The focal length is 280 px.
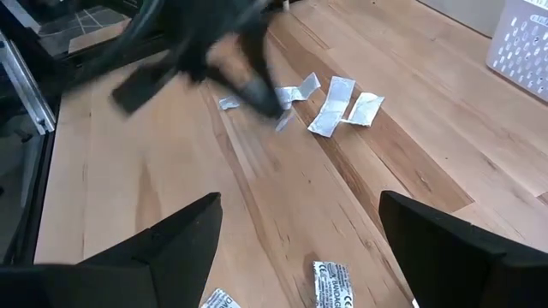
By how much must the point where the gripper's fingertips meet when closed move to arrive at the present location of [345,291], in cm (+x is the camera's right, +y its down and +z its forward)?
(3.9, 8.6, 10.1)

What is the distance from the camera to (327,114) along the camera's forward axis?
33.0cm

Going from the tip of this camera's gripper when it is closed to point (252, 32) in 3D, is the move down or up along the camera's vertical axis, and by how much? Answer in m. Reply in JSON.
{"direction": "up", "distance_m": 0.115}

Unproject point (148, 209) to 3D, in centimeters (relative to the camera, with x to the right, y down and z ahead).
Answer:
(-13.9, 5.8, 29.4)

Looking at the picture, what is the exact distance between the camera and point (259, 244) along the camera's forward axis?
0.25 meters

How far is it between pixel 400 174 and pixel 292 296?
0.15m

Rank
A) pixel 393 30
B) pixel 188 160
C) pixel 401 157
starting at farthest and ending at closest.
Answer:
pixel 393 30, pixel 188 160, pixel 401 157

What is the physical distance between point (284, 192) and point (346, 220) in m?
0.07

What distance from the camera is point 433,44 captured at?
38.0 centimetres

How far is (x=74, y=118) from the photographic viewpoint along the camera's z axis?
41.6 centimetres

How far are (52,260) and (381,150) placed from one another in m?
0.35

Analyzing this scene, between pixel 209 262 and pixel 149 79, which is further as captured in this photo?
pixel 149 79

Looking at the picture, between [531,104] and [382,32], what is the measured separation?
0.21 meters

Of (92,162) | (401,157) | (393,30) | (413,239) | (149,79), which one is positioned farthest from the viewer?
(393,30)

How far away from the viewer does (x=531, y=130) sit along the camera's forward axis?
0.27 meters

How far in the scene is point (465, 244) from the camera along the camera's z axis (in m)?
0.07

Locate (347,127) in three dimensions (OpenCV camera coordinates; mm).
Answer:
(76, -31, 317)

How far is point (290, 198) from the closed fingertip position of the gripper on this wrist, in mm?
166

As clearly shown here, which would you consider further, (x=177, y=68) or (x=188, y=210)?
(x=177, y=68)

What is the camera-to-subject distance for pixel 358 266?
8.89 inches

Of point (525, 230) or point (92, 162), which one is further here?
point (92, 162)

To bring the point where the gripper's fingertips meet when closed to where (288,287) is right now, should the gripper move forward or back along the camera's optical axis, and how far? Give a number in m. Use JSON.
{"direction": "forward", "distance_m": 0.115}

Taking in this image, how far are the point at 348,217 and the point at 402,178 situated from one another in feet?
0.22

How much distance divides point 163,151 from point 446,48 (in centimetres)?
39.4

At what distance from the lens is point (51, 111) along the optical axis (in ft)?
1.38

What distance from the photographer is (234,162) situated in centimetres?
31.4

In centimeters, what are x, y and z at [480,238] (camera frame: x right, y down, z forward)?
(4.9, 2.1, 6.7)
